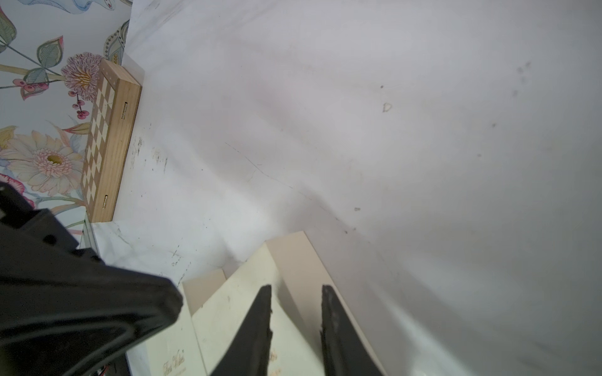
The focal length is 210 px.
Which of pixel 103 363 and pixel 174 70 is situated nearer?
pixel 103 363

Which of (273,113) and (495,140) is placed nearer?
(495,140)

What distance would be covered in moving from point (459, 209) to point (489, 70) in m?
0.05

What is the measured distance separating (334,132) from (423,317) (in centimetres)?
9.6

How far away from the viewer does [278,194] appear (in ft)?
0.48

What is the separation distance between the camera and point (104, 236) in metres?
0.41

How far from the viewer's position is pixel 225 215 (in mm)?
181

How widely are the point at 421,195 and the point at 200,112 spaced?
0.21 meters

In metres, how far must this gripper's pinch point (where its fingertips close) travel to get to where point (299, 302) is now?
0.002

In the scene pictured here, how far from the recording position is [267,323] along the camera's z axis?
0.09m

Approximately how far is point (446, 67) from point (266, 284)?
0.397 ft

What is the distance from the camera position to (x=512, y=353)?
0.08 m

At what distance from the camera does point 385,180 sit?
0.11 metres

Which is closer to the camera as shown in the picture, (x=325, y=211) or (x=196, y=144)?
(x=325, y=211)

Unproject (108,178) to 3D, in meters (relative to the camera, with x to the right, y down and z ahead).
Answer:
(-0.308, -0.005, 0.349)

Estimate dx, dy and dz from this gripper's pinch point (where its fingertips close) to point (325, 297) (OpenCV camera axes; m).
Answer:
(0.012, -0.007, -0.011)

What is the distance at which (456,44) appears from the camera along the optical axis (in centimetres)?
9.2

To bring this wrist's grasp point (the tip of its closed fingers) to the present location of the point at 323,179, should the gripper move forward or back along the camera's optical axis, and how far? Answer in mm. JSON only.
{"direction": "forward", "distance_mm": 32}

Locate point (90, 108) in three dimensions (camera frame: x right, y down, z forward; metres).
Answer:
(-0.434, -0.144, 0.446)

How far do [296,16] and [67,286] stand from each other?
0.569 feet

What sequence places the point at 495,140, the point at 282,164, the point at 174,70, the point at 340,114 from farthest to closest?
the point at 174,70 > the point at 282,164 > the point at 340,114 > the point at 495,140

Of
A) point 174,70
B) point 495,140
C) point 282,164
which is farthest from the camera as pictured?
point 174,70

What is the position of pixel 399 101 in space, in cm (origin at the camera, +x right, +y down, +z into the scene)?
(5.2, -3.7, 10.4)

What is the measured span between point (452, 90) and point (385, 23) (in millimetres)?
49

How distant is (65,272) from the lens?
0.07m

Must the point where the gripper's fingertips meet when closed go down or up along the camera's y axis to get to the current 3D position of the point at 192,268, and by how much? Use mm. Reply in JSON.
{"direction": "down", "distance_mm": 29}

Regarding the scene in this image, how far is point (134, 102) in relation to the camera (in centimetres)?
32.6
